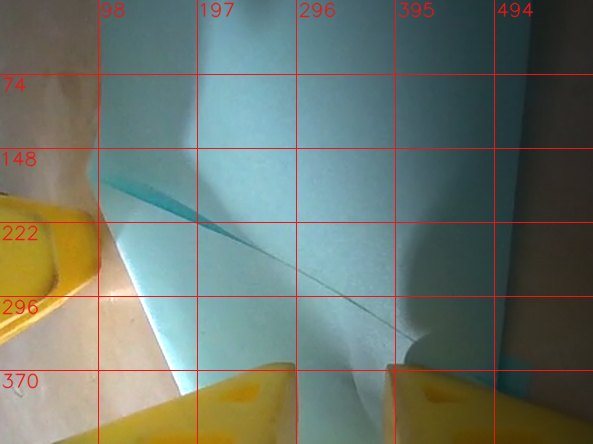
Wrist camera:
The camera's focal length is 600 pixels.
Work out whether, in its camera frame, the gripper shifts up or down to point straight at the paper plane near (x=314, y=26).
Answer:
Up
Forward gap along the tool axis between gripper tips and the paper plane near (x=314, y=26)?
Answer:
27 mm
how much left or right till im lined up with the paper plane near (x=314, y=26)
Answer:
Left 5 mm
